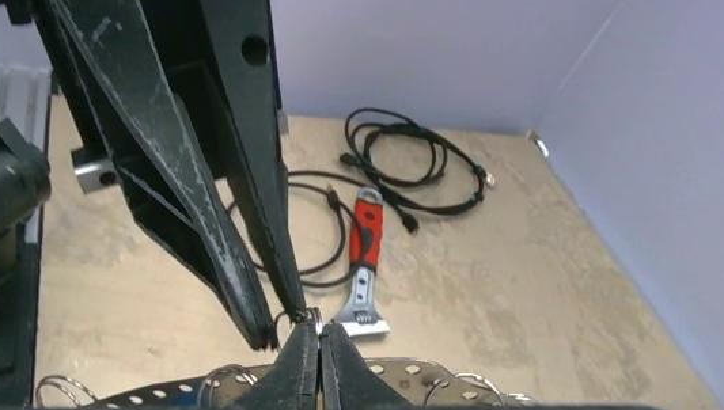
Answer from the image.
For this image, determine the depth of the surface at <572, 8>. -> 850 mm
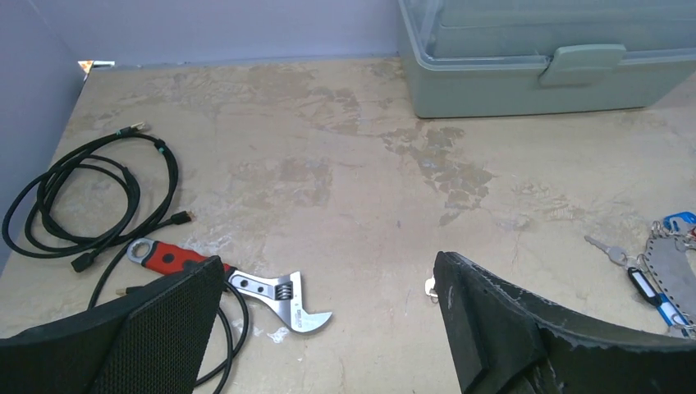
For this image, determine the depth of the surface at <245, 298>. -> 400 mm
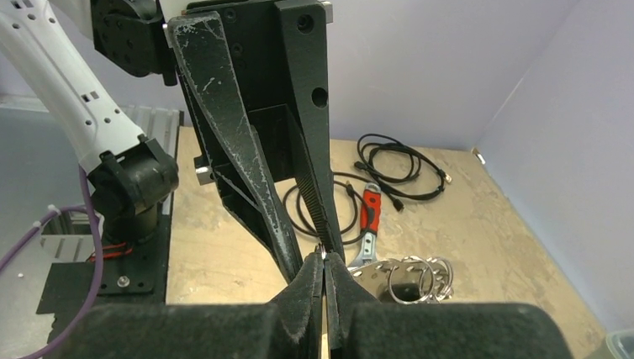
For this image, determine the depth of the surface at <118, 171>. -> 397 mm
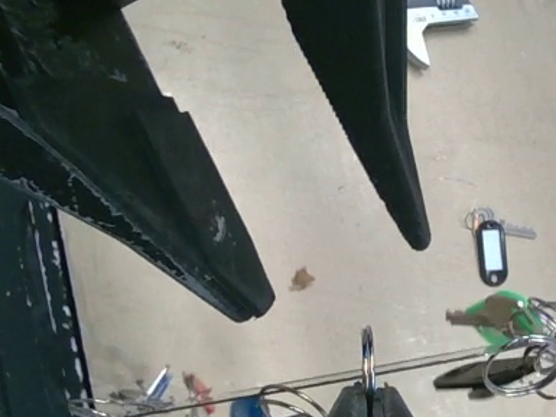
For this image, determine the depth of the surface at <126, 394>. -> 387 mm
